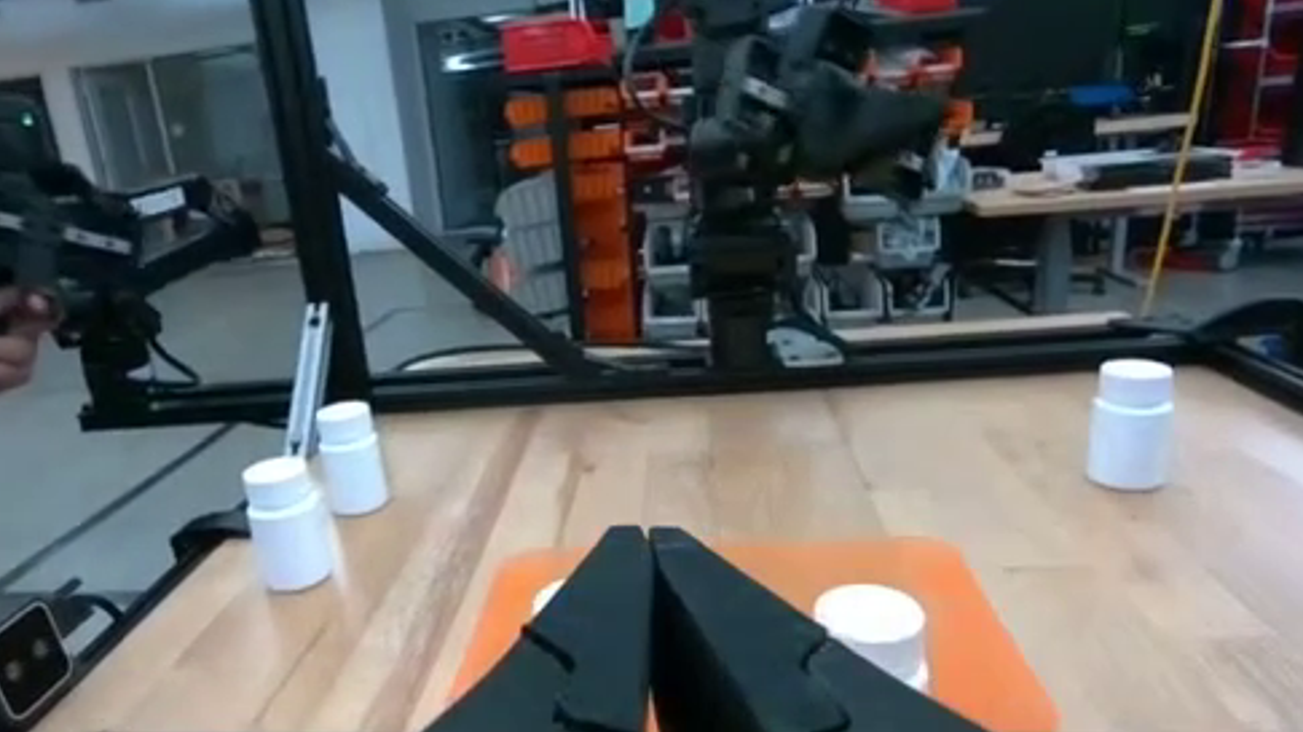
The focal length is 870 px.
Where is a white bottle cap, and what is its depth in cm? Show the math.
Location: (870, 618)
Endpoints: (829, 590), (922, 649)
Apparent size = √((922 - 829)² + (649 - 590)²) = 110 px
Real size ≈ 3.7 cm
Distance = focal length × real size / apparent size = 870 × 3.7 / 110 = 29.3 cm
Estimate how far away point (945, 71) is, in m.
2.187
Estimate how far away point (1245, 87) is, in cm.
335.8
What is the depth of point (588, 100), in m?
2.485
